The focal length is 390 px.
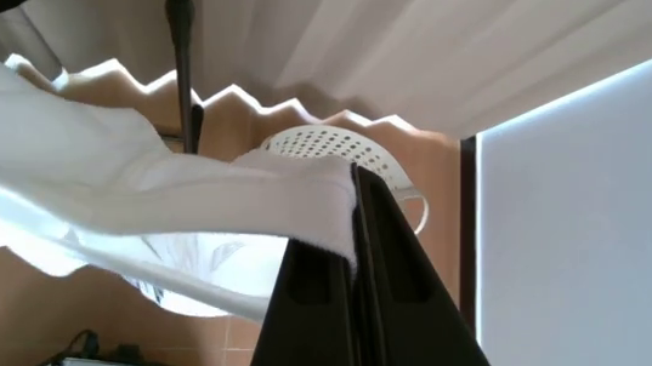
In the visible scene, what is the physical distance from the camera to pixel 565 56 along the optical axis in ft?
3.095

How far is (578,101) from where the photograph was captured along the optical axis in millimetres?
1097

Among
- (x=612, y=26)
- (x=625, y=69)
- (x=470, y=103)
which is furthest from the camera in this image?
(x=470, y=103)

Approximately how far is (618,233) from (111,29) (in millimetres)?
1342

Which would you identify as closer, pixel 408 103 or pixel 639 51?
pixel 639 51

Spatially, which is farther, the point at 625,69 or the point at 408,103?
the point at 408,103

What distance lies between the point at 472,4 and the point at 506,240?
787 mm

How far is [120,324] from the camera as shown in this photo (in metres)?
1.089

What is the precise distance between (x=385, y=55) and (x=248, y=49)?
374mm

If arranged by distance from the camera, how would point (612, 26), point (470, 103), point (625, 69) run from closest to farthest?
point (612, 26)
point (625, 69)
point (470, 103)

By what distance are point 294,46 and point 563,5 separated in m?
0.574

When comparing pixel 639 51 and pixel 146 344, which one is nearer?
pixel 639 51

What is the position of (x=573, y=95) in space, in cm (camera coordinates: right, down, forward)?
(69.4, -24.6, 111.5)

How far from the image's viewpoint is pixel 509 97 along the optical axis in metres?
1.173

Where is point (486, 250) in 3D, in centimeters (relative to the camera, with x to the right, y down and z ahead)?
(55.6, 23.4, 136.2)

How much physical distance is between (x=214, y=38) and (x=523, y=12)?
0.682m

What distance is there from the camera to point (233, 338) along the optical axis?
3.866 ft

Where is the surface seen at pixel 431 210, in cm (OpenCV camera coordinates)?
(39.9, 10.4, 148.5)

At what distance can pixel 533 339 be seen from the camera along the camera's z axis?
3.728 feet

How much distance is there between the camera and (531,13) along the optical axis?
2.657ft

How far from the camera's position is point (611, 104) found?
1.008 m

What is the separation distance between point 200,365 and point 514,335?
959mm

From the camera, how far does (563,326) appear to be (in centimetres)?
105.2
